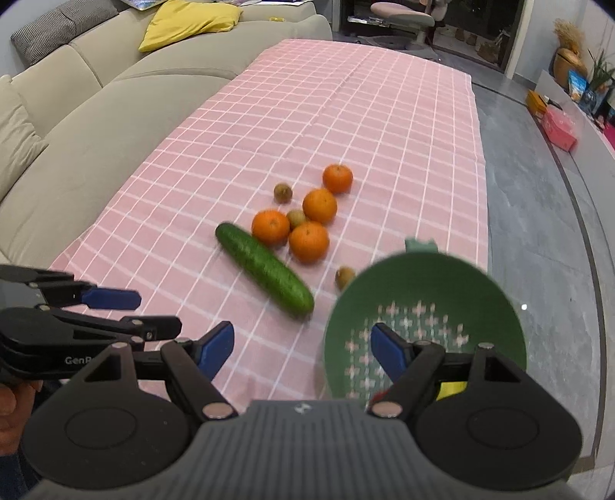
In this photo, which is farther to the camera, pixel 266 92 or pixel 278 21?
pixel 278 21

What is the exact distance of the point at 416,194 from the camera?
403mm

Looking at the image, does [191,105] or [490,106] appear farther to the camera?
[490,106]

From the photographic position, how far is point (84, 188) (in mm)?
444

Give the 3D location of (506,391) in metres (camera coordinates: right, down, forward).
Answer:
(0.053, 0.035, 0.056)

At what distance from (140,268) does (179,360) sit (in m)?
0.323

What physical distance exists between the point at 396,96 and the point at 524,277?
71.7 centimetres

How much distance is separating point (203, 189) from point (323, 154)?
200 mm

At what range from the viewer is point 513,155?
1.103 meters

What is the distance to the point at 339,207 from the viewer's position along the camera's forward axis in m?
0.390

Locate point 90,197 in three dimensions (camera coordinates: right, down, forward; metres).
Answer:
(-0.409, -0.118, 0.433)

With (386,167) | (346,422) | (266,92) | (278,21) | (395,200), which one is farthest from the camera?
(278,21)

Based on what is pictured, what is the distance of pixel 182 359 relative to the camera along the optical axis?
0.081 metres

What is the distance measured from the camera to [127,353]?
75 mm

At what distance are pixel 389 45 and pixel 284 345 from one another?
234.5cm

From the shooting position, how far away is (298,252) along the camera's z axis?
0.330 metres

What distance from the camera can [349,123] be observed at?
50.0cm
